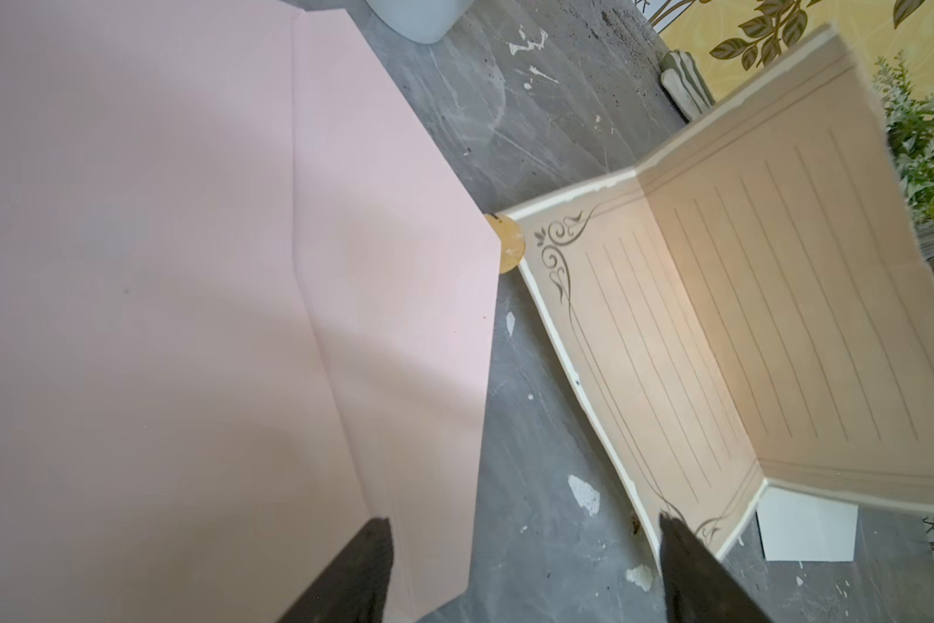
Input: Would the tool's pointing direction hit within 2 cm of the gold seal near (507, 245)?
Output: No.
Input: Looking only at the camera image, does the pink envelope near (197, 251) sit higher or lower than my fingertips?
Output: Higher.
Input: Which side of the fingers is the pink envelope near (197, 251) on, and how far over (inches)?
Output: Left 4 in.
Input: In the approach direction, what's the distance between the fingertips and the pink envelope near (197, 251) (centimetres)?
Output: Roughly 5 cm.
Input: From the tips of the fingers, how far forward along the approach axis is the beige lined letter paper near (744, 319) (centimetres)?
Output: Roughly 15 cm.
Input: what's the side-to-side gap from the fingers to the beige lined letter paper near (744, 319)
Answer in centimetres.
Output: Right 14 cm.
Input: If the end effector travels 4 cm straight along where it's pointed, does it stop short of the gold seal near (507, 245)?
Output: Yes.
